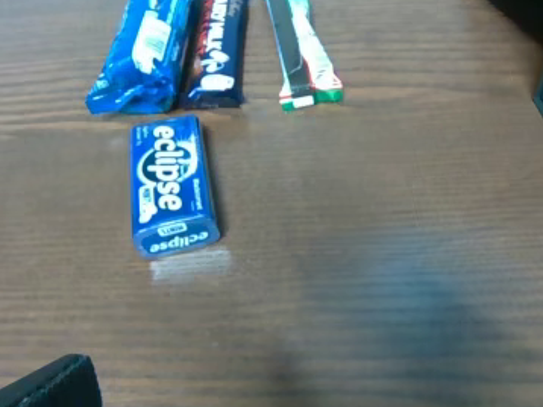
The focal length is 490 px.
Operator: What lateral offset do the fingertips have to make up to be aligned with the blue Eclipse pack at pixel column 175, row 220? Use cm.
Robot: Left by 6.8 cm
Operator: Sideways distance, fingertips to the gum packet at pixel column 310, row 81? Use cm.
Robot: Left by 0.5 cm
Operator: How much approach distance remains between the fingertips and the blue Eclipse pack at pixel column 175, row 220? Use cm.
Robot: 13.6 cm
Operator: In the tool frame, what's the up-or-down component of the offset to the gum packet at pixel column 310, row 81 from the tool axis? Use cm.
Robot: Up by 0.9 cm
